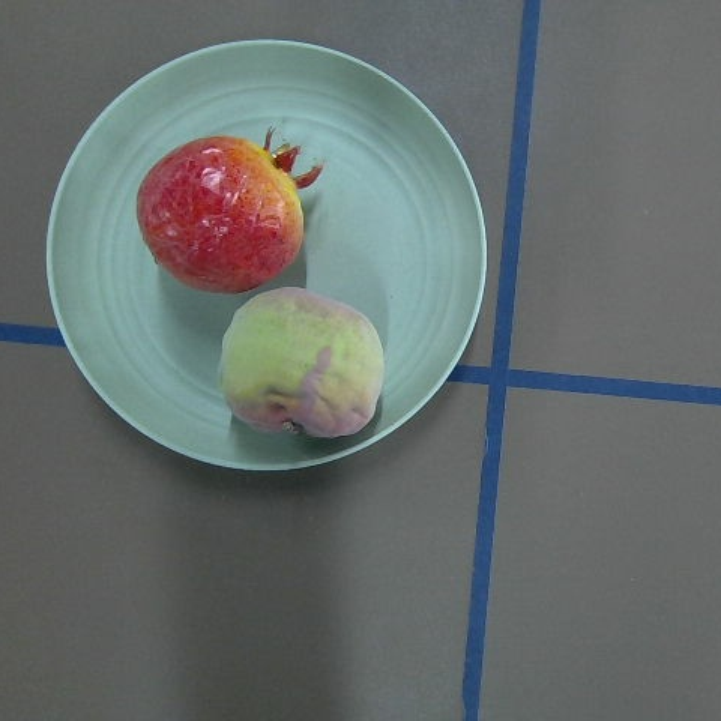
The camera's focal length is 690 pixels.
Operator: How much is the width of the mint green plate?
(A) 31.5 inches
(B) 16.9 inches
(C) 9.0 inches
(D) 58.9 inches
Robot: C
